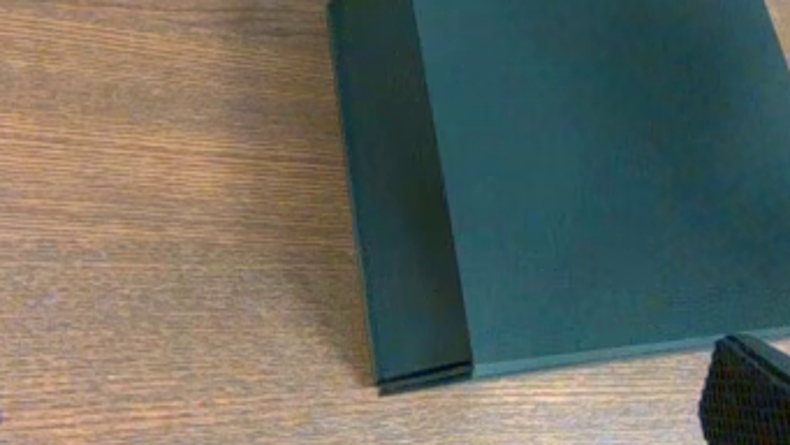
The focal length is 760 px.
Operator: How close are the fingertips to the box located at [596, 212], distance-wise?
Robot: 0.208 metres.
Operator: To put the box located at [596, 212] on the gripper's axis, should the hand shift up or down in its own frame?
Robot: Down.
